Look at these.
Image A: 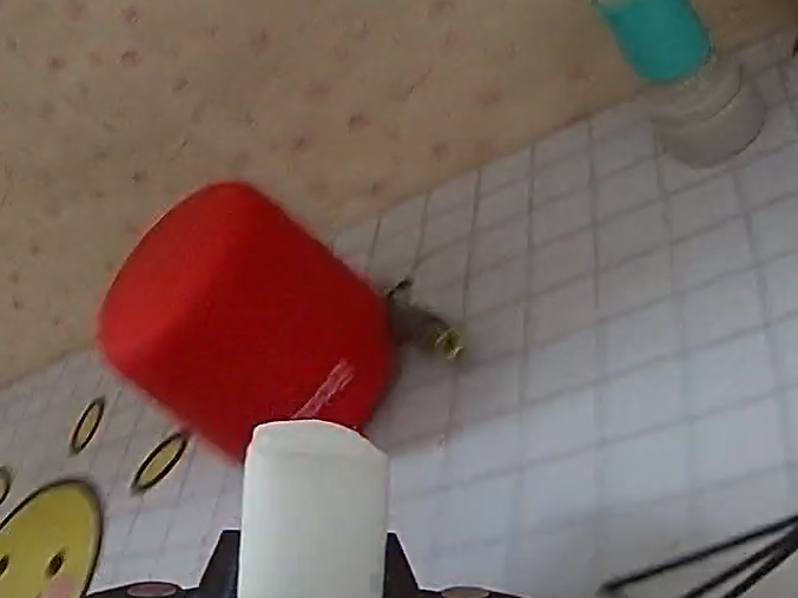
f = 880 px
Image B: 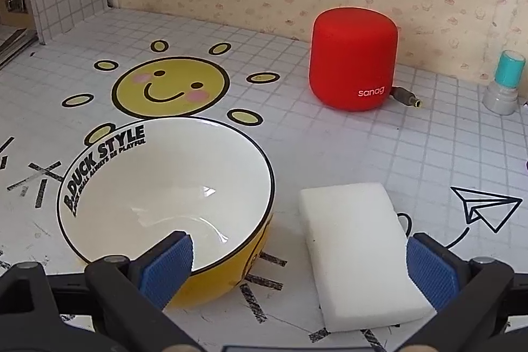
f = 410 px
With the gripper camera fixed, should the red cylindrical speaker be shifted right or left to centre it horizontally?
left
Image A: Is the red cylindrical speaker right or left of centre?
left
